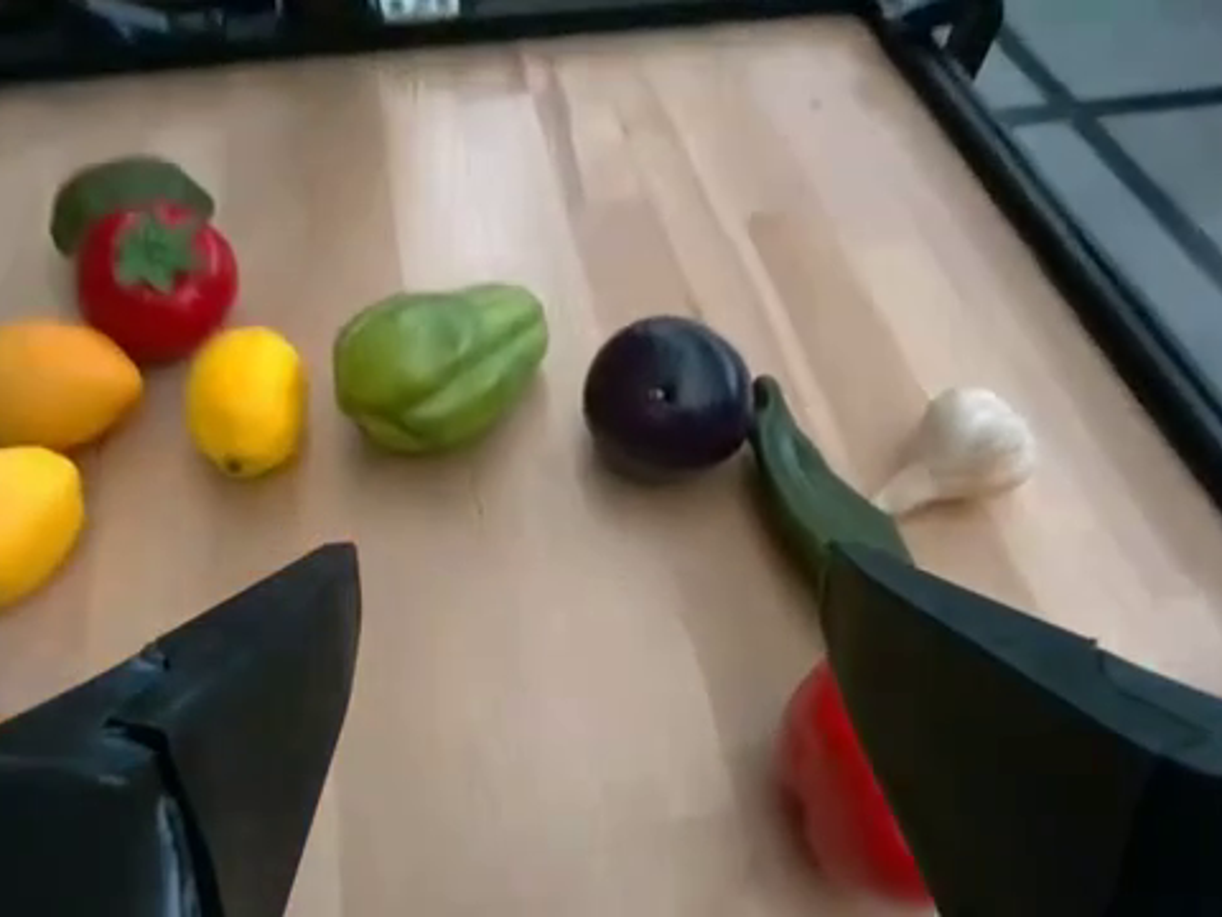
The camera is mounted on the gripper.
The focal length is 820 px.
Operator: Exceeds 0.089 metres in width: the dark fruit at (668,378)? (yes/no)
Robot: No
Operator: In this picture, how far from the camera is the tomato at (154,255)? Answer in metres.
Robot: 0.357
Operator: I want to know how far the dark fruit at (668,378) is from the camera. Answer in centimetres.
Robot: 32.5
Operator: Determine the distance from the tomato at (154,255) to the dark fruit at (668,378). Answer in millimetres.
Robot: 228
